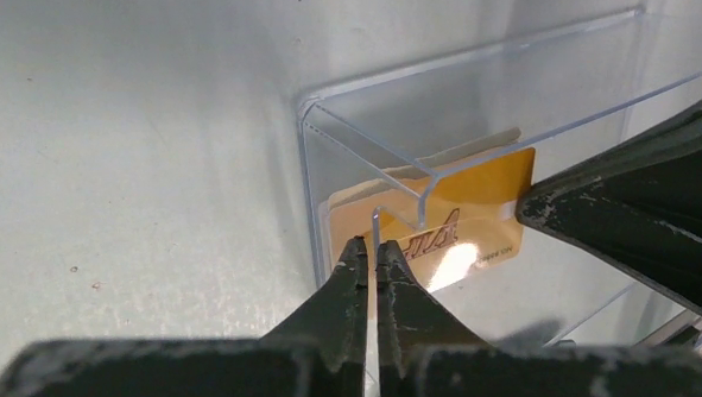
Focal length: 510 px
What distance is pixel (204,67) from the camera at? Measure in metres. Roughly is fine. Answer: That's 0.14 metres.
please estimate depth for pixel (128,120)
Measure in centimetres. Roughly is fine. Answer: Approximately 13 centimetres.
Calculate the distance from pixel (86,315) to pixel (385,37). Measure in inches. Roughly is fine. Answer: Around 5 inches, point to point.
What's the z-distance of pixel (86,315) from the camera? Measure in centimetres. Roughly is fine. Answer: 15 centimetres, roughly.
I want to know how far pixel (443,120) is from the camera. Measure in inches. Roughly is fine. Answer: Looks like 8 inches.
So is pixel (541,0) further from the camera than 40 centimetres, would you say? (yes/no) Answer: No.
